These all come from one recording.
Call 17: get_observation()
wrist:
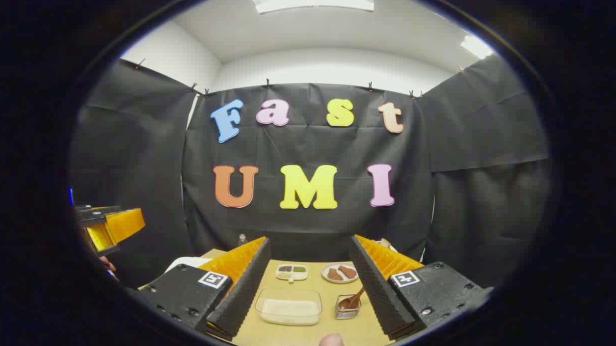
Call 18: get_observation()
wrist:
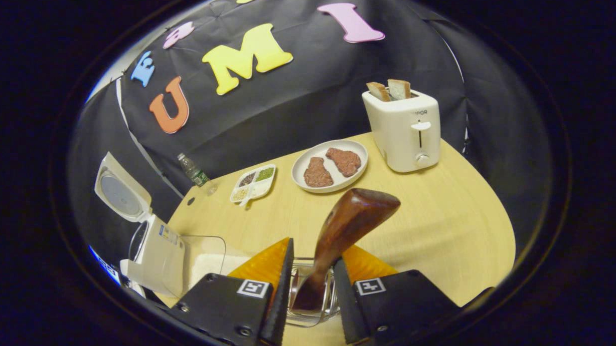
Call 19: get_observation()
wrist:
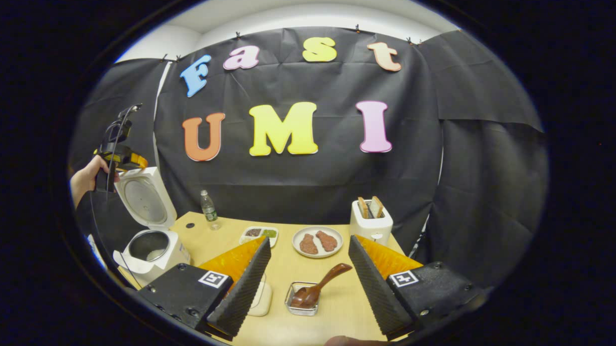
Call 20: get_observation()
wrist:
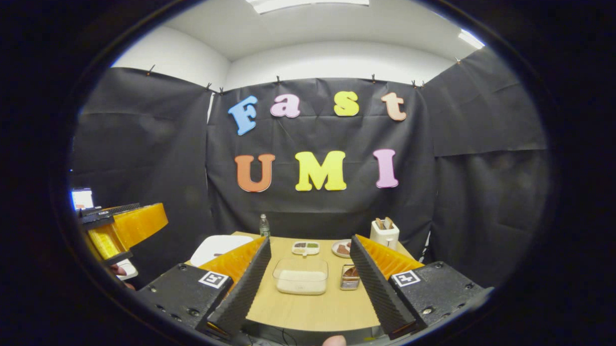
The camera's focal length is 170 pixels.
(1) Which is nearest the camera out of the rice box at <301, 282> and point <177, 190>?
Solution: rice box at <301, 282>
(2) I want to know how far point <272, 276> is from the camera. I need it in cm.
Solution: 56.6
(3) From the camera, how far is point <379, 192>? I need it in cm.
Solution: 105.4
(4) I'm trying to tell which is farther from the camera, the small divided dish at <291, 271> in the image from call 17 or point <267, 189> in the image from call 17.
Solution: point <267, 189> in the image from call 17
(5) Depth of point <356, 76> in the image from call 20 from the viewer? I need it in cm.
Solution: 123.8
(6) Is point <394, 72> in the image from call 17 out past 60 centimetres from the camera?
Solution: yes
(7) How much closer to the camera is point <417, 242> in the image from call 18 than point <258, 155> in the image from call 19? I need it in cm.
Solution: 63.6
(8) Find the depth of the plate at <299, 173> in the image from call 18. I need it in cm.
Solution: 42.7
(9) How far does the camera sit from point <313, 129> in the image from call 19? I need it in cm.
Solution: 78.1
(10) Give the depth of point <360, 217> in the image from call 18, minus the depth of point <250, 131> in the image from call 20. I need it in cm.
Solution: -109.7
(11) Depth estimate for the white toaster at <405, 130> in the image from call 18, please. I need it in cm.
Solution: 22.5
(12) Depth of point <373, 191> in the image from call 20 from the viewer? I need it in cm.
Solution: 106.0
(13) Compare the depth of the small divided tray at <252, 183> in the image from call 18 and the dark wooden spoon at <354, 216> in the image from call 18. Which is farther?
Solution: small divided tray
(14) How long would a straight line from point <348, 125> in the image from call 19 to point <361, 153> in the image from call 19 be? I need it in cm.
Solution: 17.2
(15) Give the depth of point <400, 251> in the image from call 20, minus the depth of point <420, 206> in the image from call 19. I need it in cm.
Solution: -11.8
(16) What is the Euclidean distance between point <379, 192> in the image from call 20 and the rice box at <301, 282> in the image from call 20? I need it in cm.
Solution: 84.5
